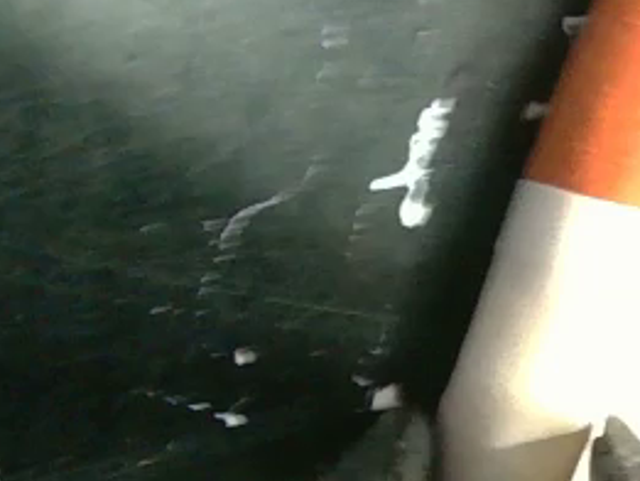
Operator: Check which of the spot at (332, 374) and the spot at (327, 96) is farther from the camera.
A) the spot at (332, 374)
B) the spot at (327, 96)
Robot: A
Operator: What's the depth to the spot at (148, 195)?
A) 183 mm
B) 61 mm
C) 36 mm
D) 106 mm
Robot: D
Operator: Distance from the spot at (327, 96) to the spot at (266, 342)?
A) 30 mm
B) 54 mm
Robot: A
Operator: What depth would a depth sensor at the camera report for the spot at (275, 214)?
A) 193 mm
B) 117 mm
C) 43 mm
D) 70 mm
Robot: B
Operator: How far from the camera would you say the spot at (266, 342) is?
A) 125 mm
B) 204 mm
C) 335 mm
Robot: A
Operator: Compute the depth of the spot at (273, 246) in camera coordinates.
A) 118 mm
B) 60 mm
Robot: A
